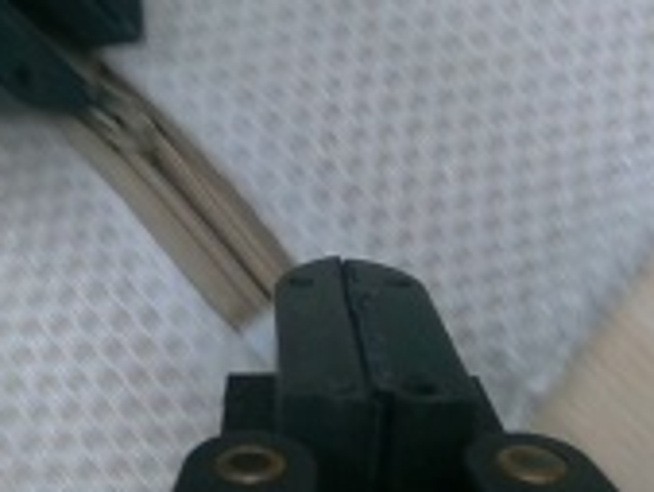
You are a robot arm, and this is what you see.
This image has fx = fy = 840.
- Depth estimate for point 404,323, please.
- 8.0 cm
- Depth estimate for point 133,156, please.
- 12.4 cm
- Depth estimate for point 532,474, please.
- 6.4 cm
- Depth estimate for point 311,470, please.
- 6.0 cm
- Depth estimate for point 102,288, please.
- 11.8 cm
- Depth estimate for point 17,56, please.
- 9.8 cm
